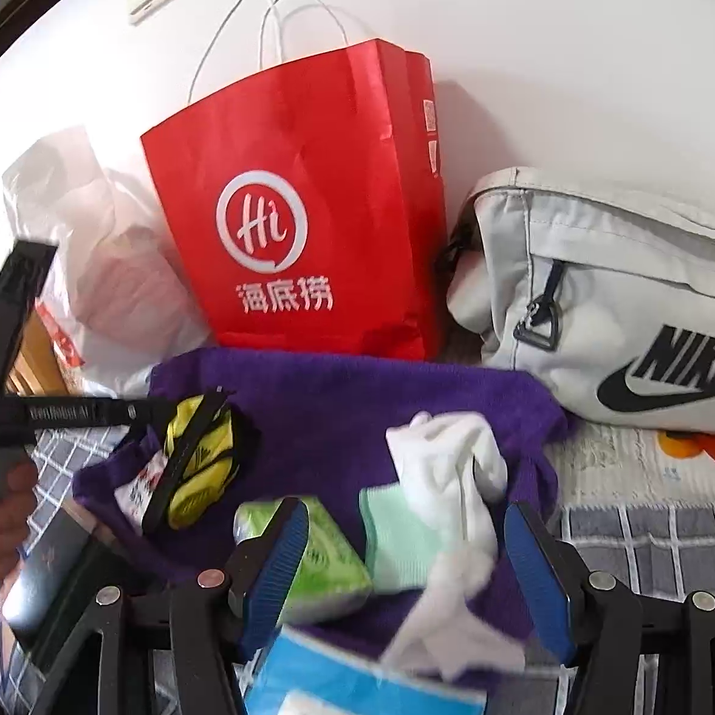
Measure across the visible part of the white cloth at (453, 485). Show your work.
Real size ≈ 5.7 cm
Endpoints: (408, 504), (505, 464)
Apparent size = √((505 - 408)² + (504 - 464)²) = 105 px
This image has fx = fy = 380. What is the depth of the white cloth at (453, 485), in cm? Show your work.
Depth = focal length · real size / apparent size = 380 · 5.7 / 105 = 20.6 cm
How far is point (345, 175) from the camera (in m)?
0.207
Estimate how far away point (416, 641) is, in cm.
12.5
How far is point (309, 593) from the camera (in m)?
0.154
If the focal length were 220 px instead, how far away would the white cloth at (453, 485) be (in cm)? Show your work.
Depth = focal length · real size / apparent size = 220 · 5.7 / 105 = 11.9 cm
